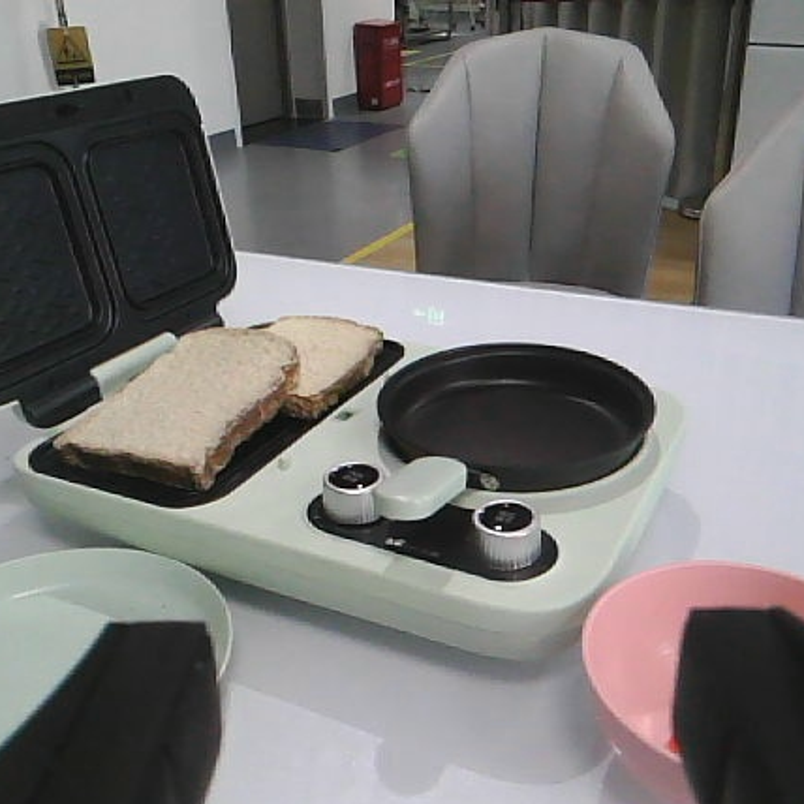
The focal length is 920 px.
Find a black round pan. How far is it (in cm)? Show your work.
Position in the image: (540, 417)
Edge pixels: (380, 417), (652, 417)
Size in the image = 652 - 380 = 272 px
Actual size: about 15.6 cm
Distance from the camera = focal length * actual size / size in the image = 920 * 15.6 / 272 = 52.8 cm
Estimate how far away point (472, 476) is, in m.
0.487
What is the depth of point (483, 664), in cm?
46.0
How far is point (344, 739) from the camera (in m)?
0.421
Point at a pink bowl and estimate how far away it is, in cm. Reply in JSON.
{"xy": [637, 620], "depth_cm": 41.8}
